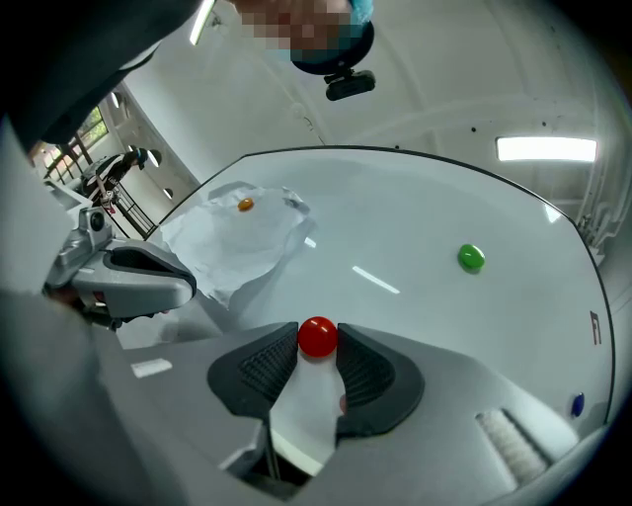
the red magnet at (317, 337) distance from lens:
103 millimetres
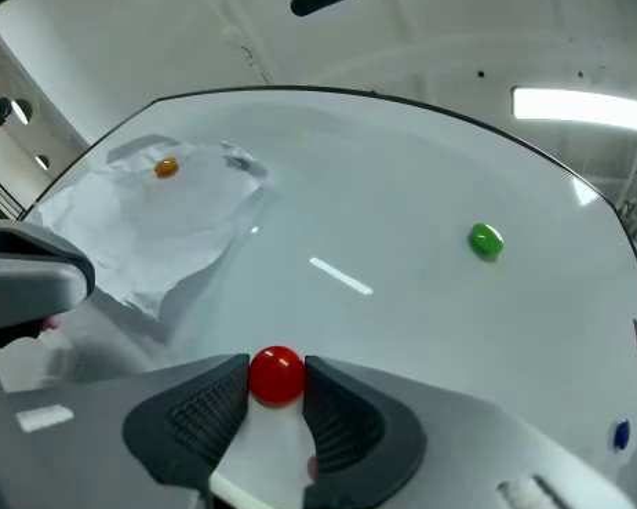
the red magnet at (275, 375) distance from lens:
98 millimetres
